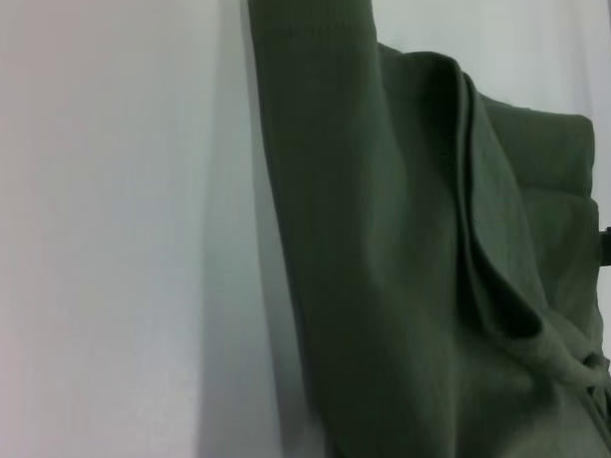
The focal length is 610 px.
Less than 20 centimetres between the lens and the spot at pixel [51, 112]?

yes

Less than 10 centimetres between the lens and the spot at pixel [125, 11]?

no

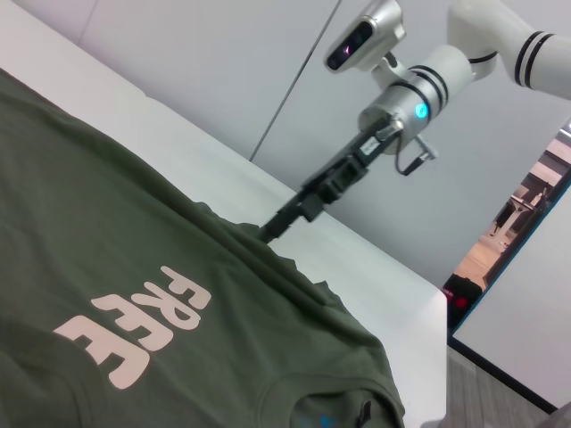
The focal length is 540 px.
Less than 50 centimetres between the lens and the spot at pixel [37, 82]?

no

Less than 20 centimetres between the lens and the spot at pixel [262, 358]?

no

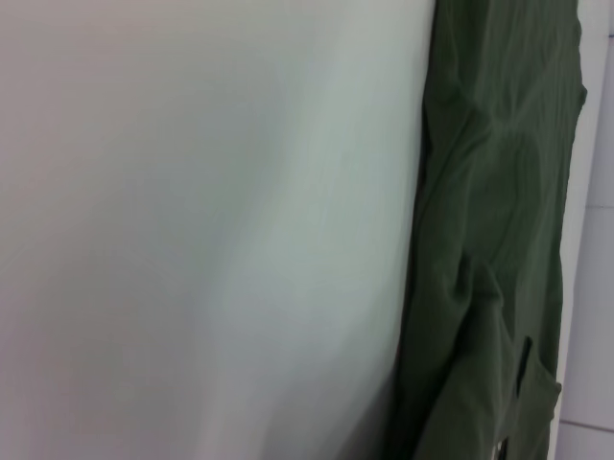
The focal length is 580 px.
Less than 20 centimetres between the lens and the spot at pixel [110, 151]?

yes

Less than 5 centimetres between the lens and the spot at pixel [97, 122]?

no

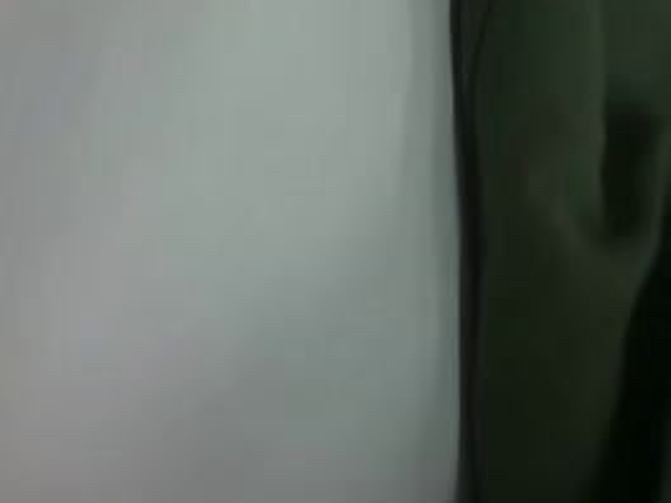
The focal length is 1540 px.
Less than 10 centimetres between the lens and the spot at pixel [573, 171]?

no

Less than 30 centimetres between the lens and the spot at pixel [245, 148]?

yes

